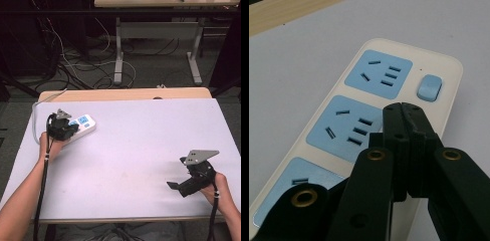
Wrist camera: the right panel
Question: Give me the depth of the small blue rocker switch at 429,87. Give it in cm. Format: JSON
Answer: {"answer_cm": 12.7}

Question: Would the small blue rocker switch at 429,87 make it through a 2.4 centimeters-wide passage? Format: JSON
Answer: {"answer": true}

